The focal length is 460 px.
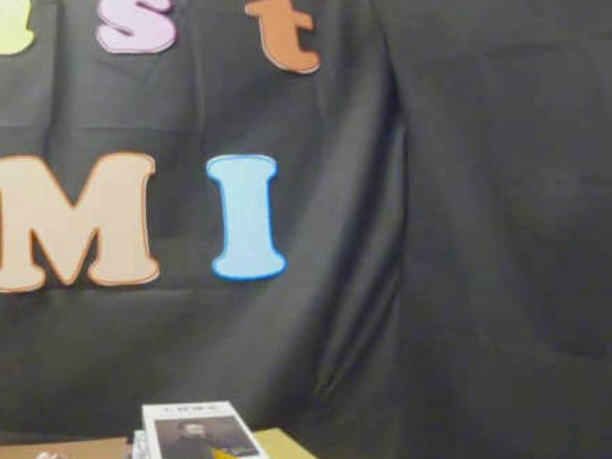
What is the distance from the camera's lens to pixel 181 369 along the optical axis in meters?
0.957

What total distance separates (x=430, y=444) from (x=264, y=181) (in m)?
0.843

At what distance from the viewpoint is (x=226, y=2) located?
1.081 metres

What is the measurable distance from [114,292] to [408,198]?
77.7 cm

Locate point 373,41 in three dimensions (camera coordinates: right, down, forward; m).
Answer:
(0.243, -0.586, 1.183)

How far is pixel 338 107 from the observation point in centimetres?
115.2

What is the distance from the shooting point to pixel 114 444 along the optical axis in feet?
2.065

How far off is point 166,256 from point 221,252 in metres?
0.127

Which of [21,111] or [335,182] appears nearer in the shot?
[21,111]

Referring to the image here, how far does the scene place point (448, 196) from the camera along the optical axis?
108.0 centimetres

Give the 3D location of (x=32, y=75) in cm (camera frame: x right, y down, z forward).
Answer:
(-58.0, -43.4, 86.4)

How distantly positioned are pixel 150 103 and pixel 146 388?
75.3 cm

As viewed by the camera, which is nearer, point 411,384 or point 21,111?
point 21,111

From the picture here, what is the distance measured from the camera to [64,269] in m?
0.863

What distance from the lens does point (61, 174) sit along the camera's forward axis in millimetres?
880

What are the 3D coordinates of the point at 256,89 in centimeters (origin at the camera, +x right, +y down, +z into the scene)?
(-9.5, -38.9, 108.0)

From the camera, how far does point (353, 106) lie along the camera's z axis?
115.2cm

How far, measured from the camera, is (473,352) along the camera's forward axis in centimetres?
98.4

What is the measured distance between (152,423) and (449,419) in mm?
719

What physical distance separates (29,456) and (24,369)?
1.028 ft

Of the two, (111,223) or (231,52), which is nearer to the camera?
(111,223)
